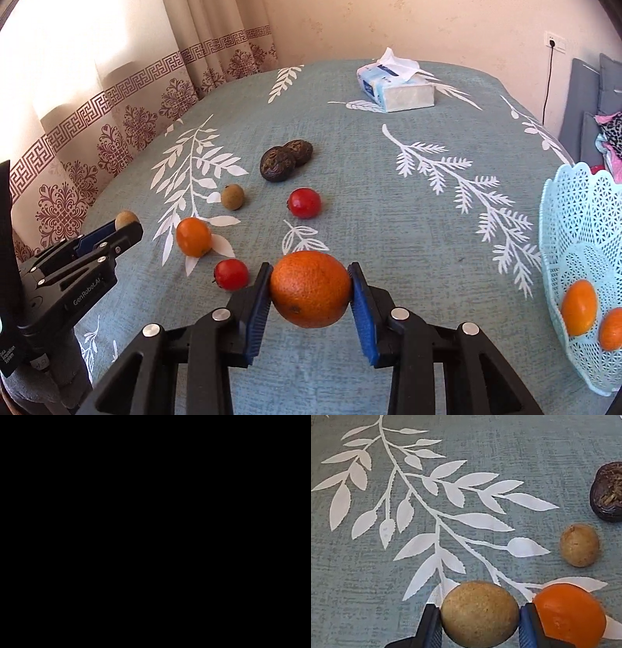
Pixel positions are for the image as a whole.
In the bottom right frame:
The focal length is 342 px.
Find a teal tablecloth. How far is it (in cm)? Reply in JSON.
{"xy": [317, 605], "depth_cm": 19.7}
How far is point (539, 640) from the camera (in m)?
0.094
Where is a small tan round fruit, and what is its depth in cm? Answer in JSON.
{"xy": [479, 614], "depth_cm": 11.3}
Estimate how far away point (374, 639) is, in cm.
18.3
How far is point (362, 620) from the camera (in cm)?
19.2
